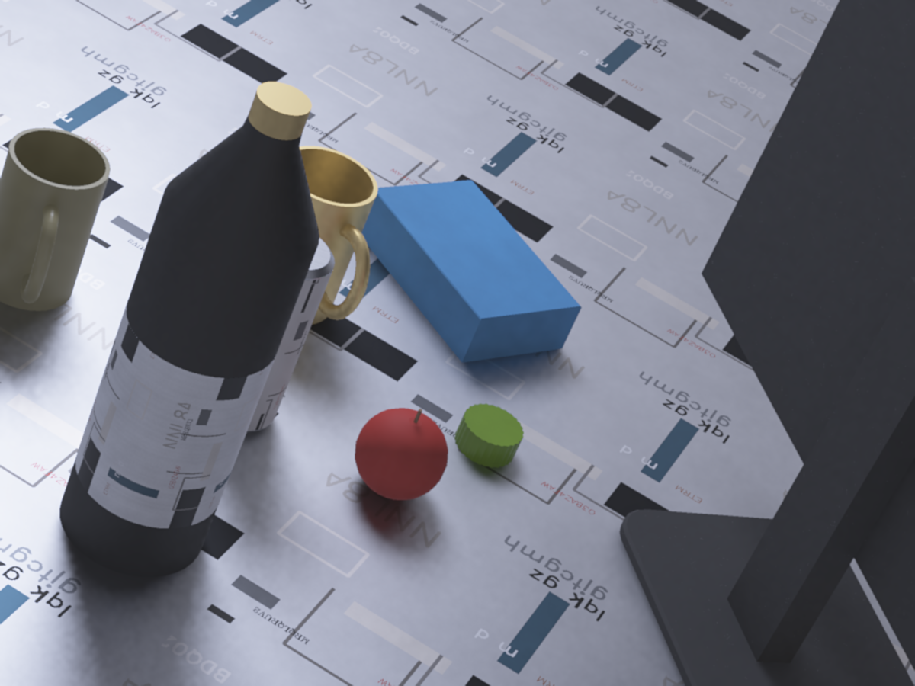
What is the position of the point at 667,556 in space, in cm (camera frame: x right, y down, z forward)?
(13.7, 14.0, 153.8)

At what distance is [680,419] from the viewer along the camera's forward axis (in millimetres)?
1684

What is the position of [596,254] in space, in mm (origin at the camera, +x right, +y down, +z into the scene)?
(108, -68, 1820)

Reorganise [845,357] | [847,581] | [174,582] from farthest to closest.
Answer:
[847,581]
[845,357]
[174,582]

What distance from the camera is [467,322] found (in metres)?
1.635

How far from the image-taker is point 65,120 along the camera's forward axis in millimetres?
1713

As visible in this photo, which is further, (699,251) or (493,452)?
(699,251)

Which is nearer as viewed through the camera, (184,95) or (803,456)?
(803,456)

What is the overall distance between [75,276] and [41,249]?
0.079 metres

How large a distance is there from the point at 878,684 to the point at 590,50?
764 millimetres

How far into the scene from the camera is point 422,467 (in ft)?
4.828

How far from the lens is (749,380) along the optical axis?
175.5 centimetres

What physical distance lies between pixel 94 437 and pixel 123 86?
50.7 cm

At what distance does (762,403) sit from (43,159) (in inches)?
22.13

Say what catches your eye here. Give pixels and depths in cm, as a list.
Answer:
- box (469, 270): 166.5 cm
- mug (47, 215): 146.4 cm

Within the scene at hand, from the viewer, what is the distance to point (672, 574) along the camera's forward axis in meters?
1.525

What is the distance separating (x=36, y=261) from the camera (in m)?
1.460

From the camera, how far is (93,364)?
1.505 meters
